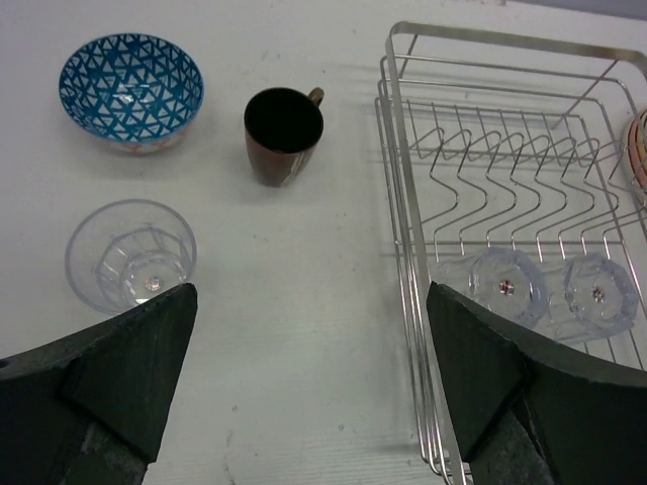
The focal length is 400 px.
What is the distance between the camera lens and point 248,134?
1.044 feet

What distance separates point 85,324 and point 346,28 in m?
0.44

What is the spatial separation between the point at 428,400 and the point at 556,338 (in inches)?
4.94

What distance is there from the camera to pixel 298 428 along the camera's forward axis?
1.090 ft

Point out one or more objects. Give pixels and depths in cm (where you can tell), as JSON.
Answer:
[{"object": "glass", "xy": [131, 253]}, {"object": "bowl", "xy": [131, 91], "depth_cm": 38.3}, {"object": "off-white table", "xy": [293, 243], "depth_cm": 38.5}, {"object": "mug", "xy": [283, 134], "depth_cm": 38.2}, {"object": "silver wire dish rack", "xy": [404, 152]}]

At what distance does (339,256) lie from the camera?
39.0cm

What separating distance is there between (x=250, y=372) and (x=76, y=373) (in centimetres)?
27.4

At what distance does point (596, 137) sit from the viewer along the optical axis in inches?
20.52

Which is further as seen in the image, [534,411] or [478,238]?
[478,238]

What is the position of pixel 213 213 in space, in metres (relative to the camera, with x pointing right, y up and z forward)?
(-0.111, 0.031, 0.377)

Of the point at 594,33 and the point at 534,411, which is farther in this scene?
the point at 594,33

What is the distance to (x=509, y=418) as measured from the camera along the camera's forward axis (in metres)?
0.09

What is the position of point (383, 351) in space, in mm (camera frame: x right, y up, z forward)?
(50, -99, 369)

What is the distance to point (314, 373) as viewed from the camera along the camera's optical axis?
0.35m

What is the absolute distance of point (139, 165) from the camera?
377mm

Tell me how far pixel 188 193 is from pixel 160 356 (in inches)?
11.31

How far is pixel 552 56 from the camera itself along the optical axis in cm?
55.5

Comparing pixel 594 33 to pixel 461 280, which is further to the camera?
pixel 594 33
